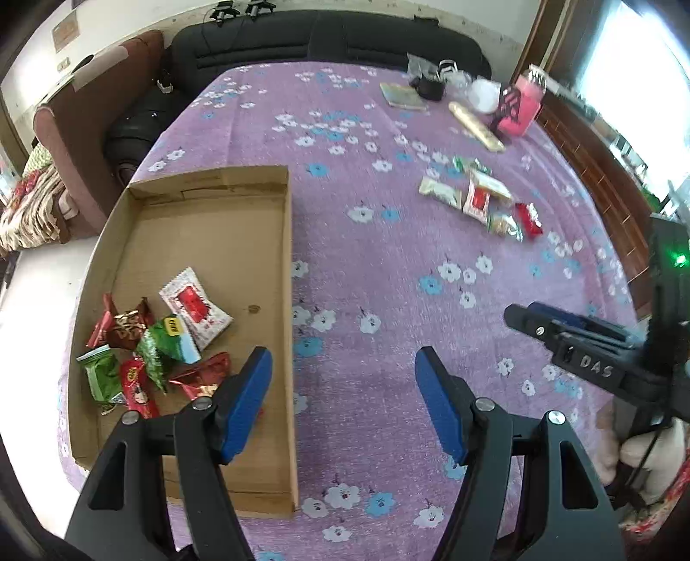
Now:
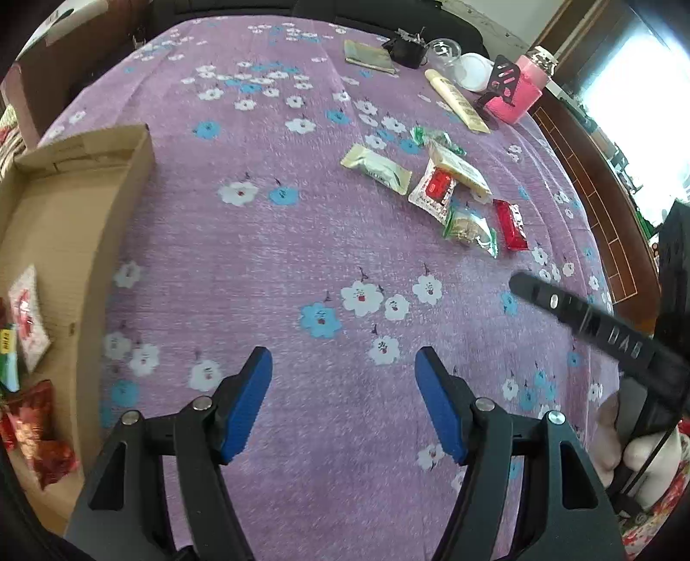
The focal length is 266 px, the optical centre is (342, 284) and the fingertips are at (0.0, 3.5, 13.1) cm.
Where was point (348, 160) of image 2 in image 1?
[423, 189]
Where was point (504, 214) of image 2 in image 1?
[523, 212]
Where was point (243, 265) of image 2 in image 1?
[378, 257]
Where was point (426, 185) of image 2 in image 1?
[472, 200]
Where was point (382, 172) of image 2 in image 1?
[445, 195]
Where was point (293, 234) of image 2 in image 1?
[403, 237]
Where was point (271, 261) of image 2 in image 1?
[395, 253]
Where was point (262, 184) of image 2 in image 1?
[374, 207]
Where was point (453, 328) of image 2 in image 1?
[503, 286]
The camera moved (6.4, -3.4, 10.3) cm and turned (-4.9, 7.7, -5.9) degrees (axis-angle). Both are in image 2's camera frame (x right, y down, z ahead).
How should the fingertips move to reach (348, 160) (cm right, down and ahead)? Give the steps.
Match in image 1: (423, 189)
Lens distortion: too large to triangulate
Depth ≈ 18.9 cm
Right of the camera ≈ 0.4 cm
Down from the camera ≈ -9.5 cm
From the fingertips = (right, down, depth) − fingertips = (0.4, -9.5, 18.9) − (0.0, 3.5, 13.1) = (0.4, -13.0, 5.8) cm
Between the fingers? no
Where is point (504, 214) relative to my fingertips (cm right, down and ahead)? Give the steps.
Match in image 1: (523, 212)
Lens distortion: too large to triangulate
Depth ≈ 22.8 cm
Right of the camera ≈ 16.4 cm
Down from the camera ≈ -7.1 cm
From the fingertips = (right, down, depth) − fingertips = (16.4, -7.1, 22.8) − (0.0, 3.5, 13.1) = (16.4, -10.6, 9.7) cm
Between the fingers? no
